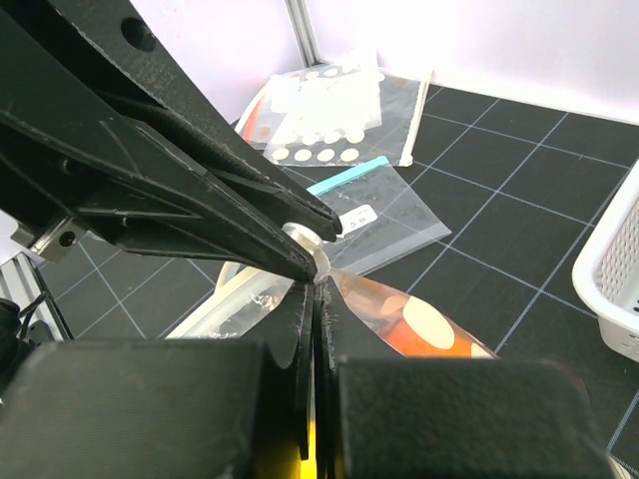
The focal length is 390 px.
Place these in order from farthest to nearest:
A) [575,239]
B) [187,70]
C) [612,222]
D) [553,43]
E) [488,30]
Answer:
[187,70] > [488,30] > [553,43] > [575,239] > [612,222]

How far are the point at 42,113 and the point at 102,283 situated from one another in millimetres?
567

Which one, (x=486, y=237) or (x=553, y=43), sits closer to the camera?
(x=486, y=237)

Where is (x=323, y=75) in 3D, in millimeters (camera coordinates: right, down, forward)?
(6, -344, 819)

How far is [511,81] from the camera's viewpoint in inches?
24.10

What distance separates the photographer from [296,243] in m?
0.122

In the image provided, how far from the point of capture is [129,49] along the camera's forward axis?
0.102 meters

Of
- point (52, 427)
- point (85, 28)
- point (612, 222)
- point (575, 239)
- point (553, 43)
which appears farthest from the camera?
point (553, 43)

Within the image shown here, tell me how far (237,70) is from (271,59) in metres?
0.090

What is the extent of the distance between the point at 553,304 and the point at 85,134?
41.7 cm

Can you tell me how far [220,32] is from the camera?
2.503ft

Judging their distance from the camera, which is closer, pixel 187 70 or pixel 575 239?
pixel 575 239

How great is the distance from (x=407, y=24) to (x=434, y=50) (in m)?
0.068

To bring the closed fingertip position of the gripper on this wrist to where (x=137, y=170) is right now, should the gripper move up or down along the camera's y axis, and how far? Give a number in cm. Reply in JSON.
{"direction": "up", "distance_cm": 3.6}

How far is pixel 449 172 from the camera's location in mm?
541

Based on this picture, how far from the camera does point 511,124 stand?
1.874 feet

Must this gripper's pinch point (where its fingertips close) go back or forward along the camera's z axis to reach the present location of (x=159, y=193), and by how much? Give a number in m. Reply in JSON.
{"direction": "back", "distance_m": 0.041}

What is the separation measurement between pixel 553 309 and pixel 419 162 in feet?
0.907

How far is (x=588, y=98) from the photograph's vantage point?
544 mm

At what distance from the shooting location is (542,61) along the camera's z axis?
56.0cm

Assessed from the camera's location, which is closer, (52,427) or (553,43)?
(52,427)

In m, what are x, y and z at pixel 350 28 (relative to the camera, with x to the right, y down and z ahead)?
(0.061, -0.425, 0.784)

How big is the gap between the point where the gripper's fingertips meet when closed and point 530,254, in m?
0.361

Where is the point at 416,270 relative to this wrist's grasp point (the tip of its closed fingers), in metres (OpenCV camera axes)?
(0.113, 0.019, 0.302)

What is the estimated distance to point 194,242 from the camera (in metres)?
0.138

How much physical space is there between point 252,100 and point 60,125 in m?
0.840

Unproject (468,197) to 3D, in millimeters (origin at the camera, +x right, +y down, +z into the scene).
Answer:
(190, -54, 503)
